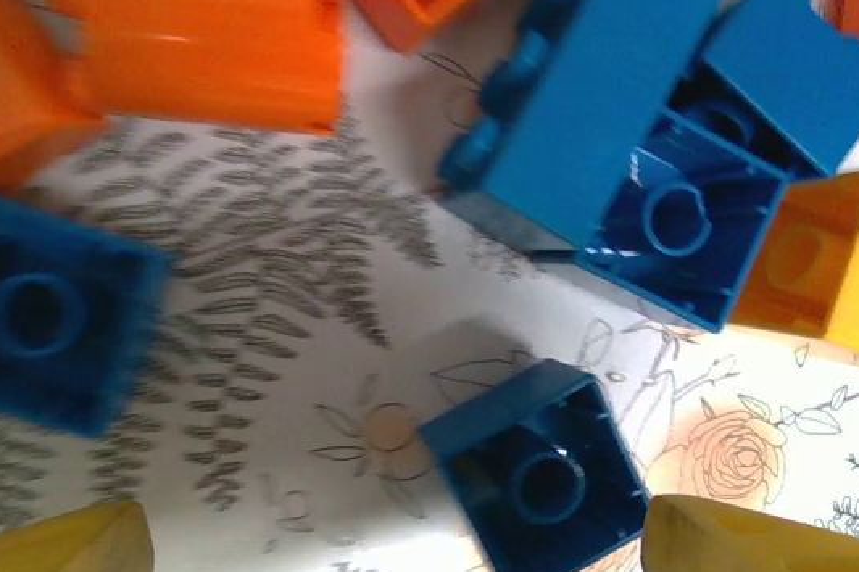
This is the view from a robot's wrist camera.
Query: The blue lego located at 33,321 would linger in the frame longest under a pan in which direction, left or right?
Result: Left.
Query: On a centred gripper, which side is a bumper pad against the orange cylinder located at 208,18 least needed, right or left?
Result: Right.
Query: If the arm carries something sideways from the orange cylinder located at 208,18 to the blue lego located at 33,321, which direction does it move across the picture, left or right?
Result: Left.
